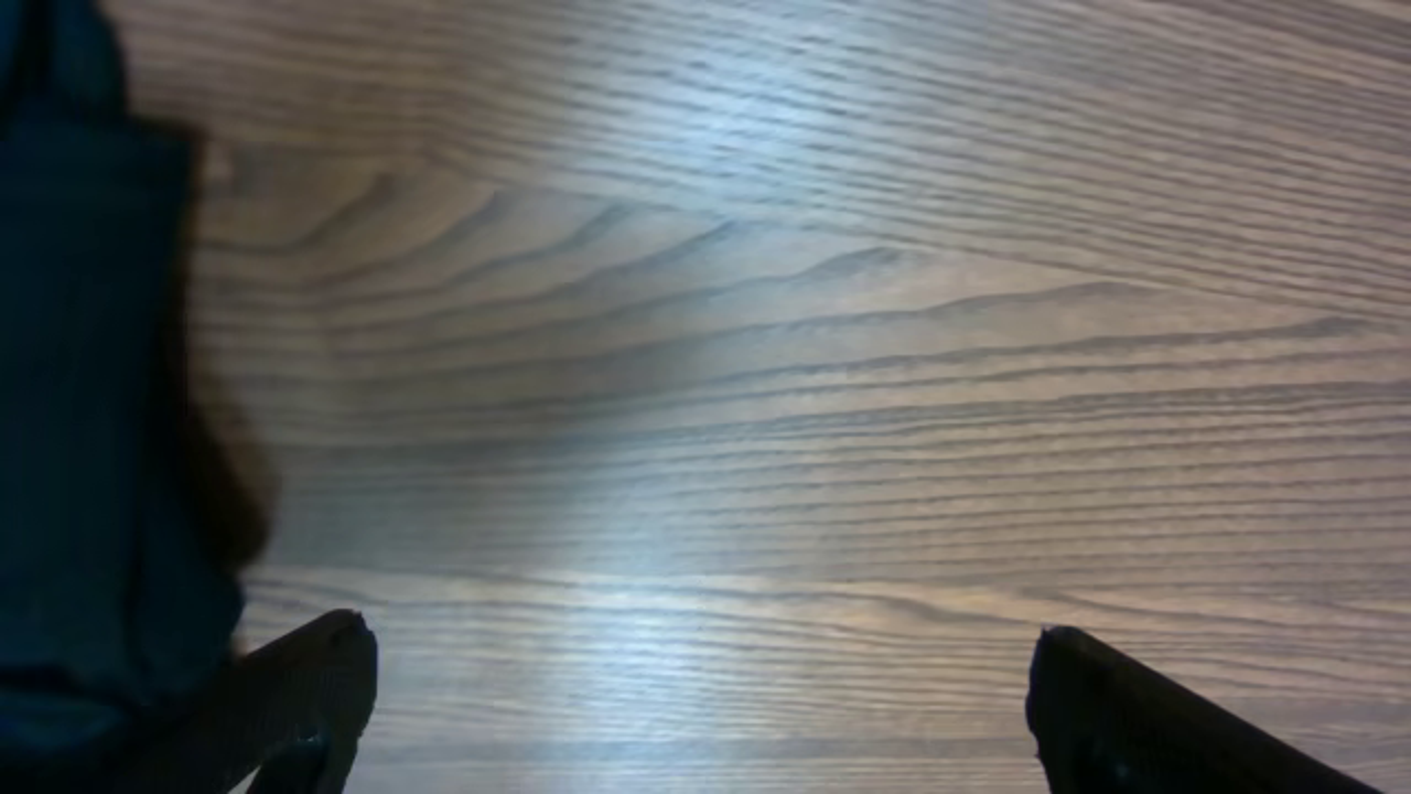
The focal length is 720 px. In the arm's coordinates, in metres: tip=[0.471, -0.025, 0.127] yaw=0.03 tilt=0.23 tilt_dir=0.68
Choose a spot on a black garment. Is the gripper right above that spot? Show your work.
Black garment: at (120, 605)
Going straight down, the gripper lands at: (625, 375)
Offset right in the picture: about -0.131 m
Offset up in the picture: about -0.044 m
Picture right, in the arm's axes = (cos(yaw), sin(yaw)) = (cos(0.03), sin(0.03)) = (1.000, 0.030)
Picture up, in the arm's axes = (-sin(yaw), cos(yaw)) = (-0.030, 1.000)
Move = offset right * picture right + offset up * picture up = -0.131 * (1.000, 0.030) + (-0.044) * (-0.030, 1.000) = (-0.130, -0.048) m
Target = tip + move = (0.471, -0.025) + (-0.130, -0.048) = (0.341, -0.073) m
Length of the move = sqrt((-0.130)^2 + (-0.048)^2) = 0.139 m
Lined up (within 0.02 m)? 0.139 >= 0.02, so no
